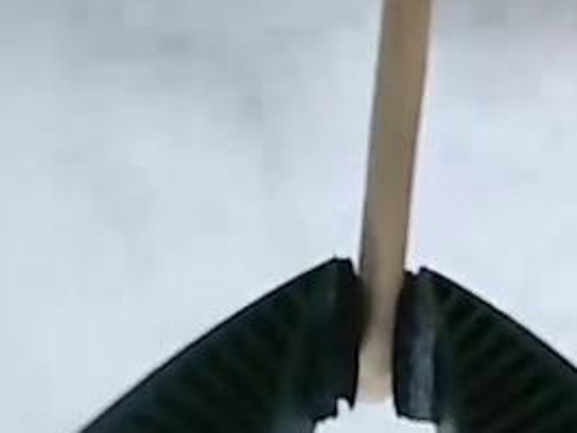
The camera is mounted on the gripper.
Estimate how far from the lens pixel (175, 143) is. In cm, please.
17.4cm.
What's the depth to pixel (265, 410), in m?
0.108m.
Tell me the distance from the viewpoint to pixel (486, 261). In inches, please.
6.7in.
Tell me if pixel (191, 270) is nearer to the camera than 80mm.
No.
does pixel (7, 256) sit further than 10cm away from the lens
Yes.
